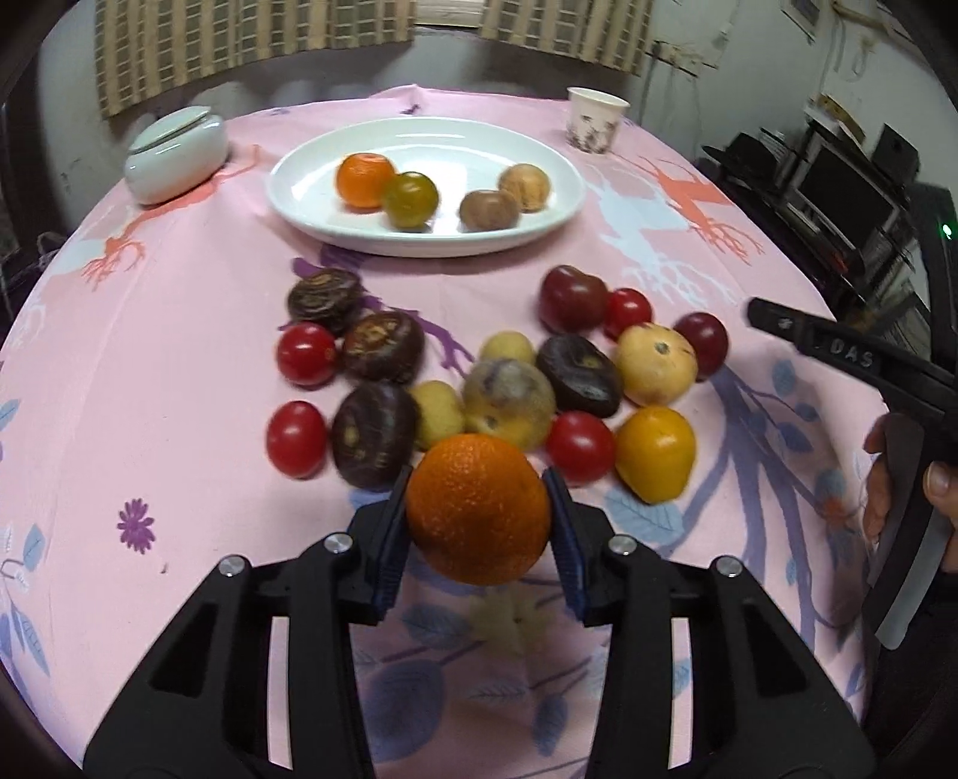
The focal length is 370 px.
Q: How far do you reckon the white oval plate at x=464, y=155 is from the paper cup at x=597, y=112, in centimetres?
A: 16.6 centimetres.
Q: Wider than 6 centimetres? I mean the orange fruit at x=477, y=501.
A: No.
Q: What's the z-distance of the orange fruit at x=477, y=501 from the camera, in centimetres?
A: 8.6 centimetres.
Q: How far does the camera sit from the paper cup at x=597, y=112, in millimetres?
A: 316 millimetres.
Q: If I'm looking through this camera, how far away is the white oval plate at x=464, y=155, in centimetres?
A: 31.8 centimetres.
